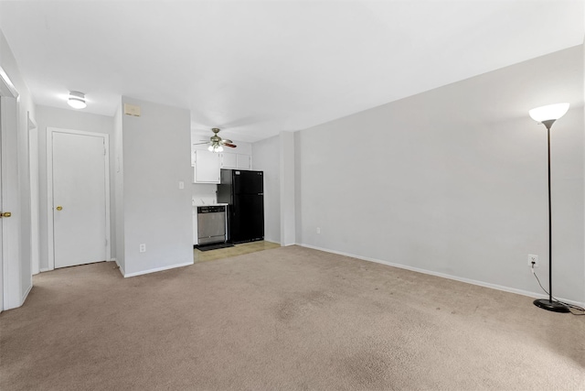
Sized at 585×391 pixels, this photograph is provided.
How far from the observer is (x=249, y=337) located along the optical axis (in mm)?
1932

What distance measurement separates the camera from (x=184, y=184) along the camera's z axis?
390cm

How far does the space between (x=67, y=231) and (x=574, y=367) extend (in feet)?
19.0

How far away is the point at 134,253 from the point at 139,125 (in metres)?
1.76

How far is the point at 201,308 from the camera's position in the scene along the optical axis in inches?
96.7

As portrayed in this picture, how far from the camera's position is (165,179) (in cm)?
373

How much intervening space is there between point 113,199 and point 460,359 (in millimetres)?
4961

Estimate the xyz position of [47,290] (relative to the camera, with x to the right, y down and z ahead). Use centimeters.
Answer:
(-289, 112, 296)

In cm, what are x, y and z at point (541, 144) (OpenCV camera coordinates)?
(251, -52, 254)

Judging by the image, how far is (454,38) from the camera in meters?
2.23

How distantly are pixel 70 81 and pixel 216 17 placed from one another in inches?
89.2

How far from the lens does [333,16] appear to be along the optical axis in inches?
75.9

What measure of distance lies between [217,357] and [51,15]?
276 centimetres

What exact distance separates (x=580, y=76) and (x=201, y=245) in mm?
6052

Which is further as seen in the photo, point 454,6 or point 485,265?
point 485,265

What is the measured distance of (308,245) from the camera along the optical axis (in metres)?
5.21

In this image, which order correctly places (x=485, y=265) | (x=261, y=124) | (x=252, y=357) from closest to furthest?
(x=252, y=357)
(x=485, y=265)
(x=261, y=124)

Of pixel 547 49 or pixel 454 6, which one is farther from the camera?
pixel 547 49

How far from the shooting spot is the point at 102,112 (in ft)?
13.4

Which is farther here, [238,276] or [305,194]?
[305,194]

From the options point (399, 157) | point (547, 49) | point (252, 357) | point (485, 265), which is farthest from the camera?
point (399, 157)

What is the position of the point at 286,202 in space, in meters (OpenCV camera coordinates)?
(-0.13, 0.15, 5.30)

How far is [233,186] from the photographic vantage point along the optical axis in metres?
5.66
